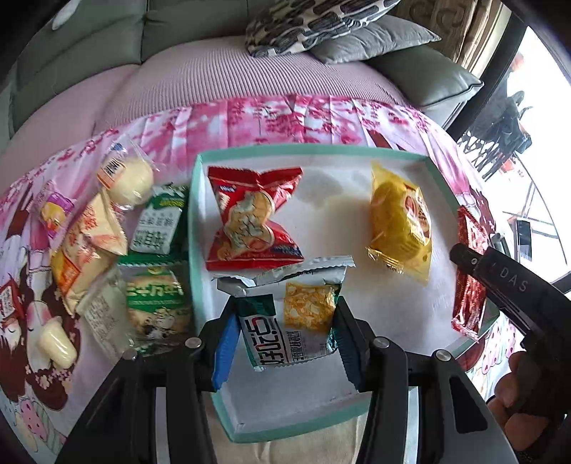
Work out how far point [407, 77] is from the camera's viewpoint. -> Around 37.0 cm.
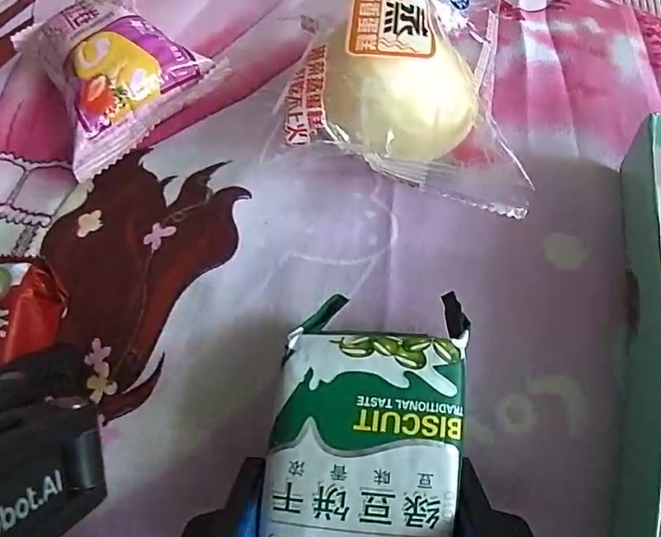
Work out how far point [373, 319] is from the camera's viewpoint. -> Around 13.2 cm.
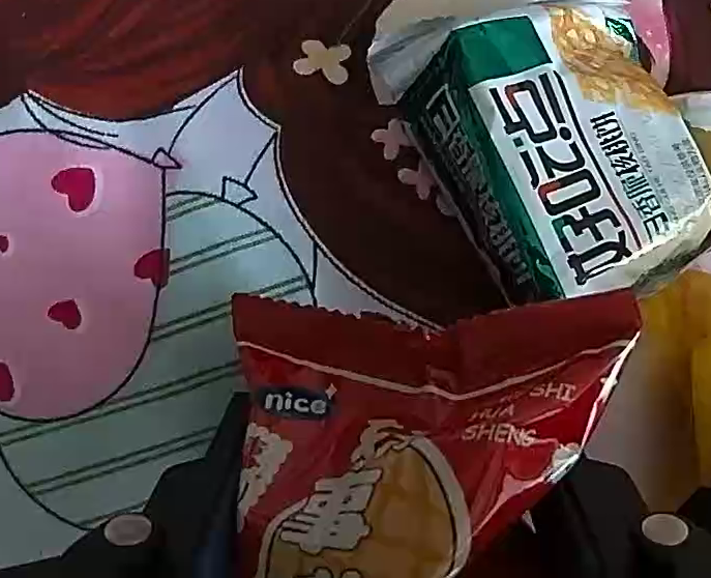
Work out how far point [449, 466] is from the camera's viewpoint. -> Around 7.9 cm.
